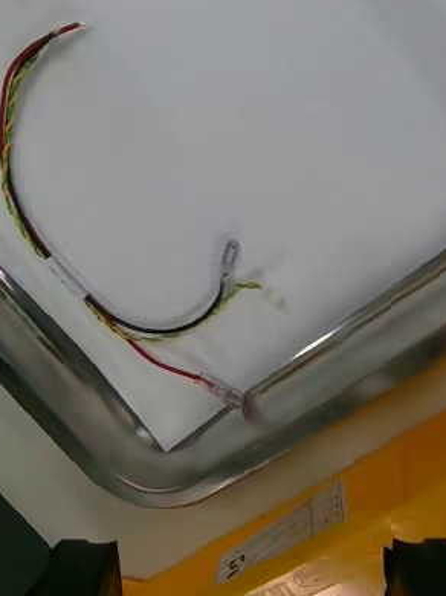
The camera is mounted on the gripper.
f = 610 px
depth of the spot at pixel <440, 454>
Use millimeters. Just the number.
223
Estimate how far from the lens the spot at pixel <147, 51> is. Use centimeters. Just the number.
22.7
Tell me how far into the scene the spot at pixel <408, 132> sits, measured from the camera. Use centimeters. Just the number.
21.7
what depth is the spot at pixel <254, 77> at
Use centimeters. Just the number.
22.2
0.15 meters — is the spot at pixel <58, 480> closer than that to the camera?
no
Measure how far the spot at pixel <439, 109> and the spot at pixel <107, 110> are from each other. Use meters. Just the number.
0.127
